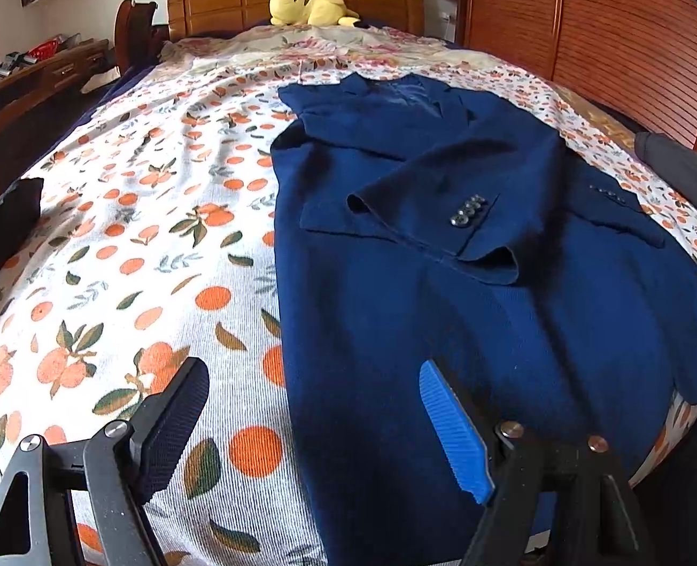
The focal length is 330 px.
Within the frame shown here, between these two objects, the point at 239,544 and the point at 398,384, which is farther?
the point at 398,384

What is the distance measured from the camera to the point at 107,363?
0.125 m

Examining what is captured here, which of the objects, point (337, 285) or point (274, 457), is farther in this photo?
point (337, 285)

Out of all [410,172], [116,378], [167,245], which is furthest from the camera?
[410,172]

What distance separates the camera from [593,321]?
0.520 ft

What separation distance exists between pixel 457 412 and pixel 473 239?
0.461 ft

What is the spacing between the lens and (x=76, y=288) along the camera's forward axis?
0.540ft

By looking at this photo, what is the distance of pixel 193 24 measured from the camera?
114.1cm

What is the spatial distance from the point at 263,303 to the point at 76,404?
110 millimetres

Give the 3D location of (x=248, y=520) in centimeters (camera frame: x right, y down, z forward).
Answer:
(-3.3, 8.5, 9.1)

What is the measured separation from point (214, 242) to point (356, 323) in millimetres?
119

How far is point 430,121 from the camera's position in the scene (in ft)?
1.323

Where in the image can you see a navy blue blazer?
[455,241]

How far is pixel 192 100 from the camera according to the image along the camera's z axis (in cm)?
43.6

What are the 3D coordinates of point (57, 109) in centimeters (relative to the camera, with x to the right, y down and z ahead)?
(-116.8, -72.3, 80.0)

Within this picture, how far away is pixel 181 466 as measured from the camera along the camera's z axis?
9.6cm

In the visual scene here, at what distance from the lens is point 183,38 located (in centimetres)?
106.3

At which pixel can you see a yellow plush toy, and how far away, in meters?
(311, 3), 1.100 meters

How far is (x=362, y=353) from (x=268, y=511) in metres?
0.076
